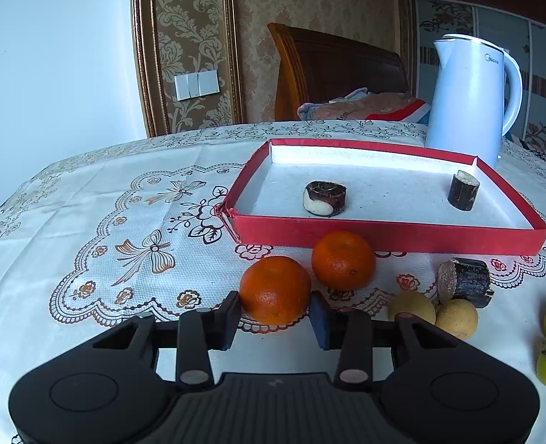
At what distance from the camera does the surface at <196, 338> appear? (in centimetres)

7.8 centimetres, roughly.

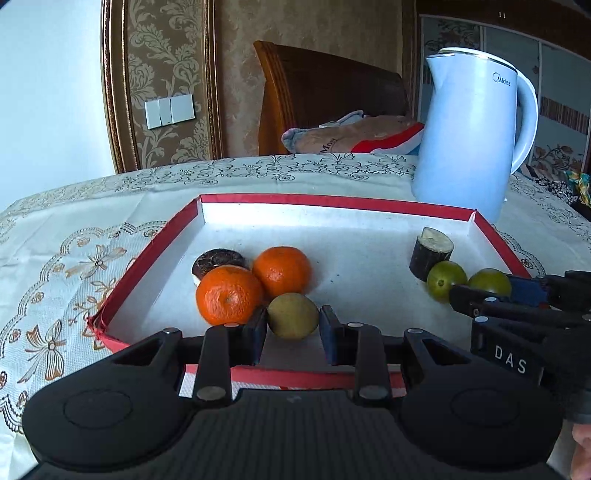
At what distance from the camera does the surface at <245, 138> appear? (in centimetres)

110.4 centimetres, roughly.

